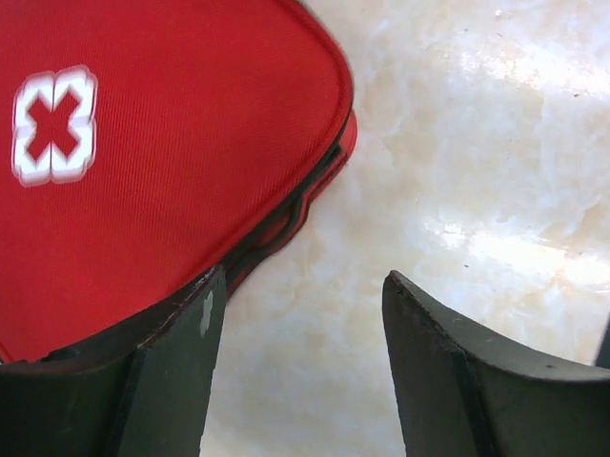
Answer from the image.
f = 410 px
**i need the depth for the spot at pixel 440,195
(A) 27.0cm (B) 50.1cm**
(A) 27.0cm

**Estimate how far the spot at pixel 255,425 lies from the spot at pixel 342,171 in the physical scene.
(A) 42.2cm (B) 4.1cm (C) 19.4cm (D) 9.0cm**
(C) 19.4cm

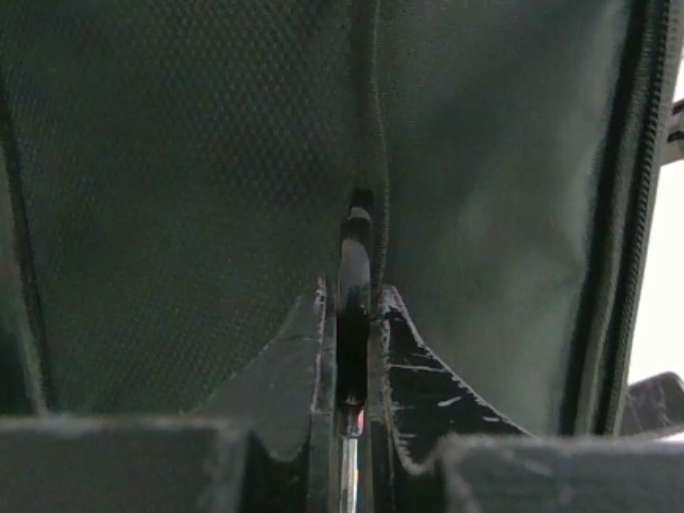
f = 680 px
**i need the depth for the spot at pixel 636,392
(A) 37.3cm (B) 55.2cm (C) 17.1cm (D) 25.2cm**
(D) 25.2cm

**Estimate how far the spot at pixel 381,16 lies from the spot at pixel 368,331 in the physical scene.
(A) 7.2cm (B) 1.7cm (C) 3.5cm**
(A) 7.2cm

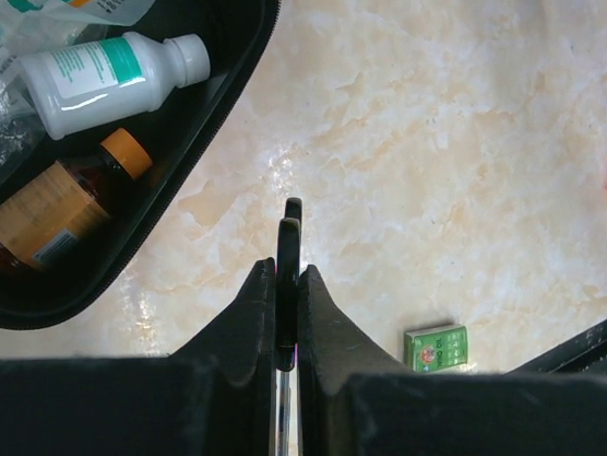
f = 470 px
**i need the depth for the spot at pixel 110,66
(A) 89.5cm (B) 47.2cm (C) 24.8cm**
(C) 24.8cm

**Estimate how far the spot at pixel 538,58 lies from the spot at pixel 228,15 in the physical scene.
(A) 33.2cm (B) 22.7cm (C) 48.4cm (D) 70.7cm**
(A) 33.2cm

